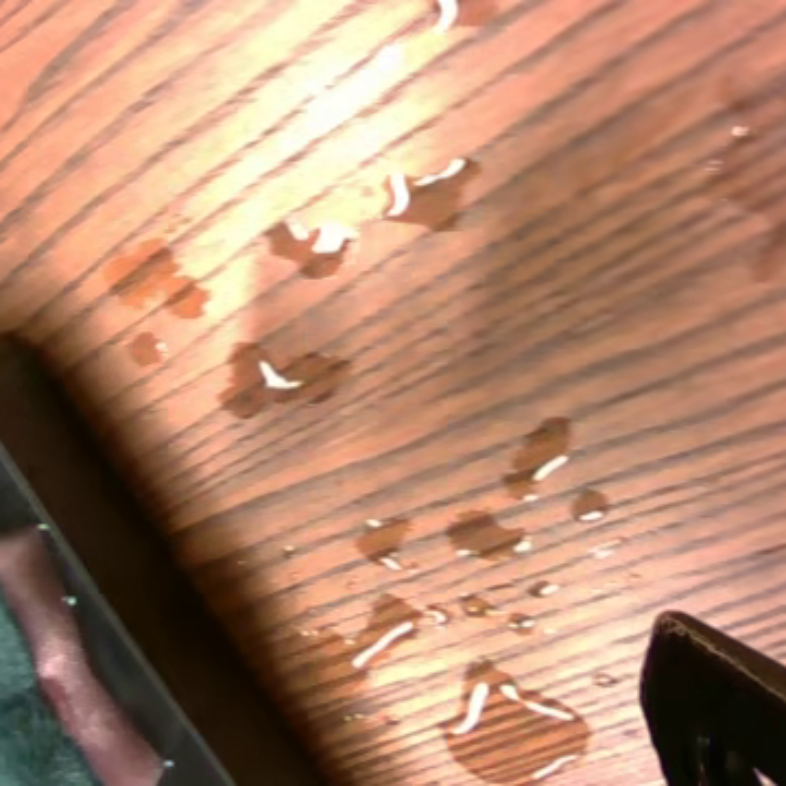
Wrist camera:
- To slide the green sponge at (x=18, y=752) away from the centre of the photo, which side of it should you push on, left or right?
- right
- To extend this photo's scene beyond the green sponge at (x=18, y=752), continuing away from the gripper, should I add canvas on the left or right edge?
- left
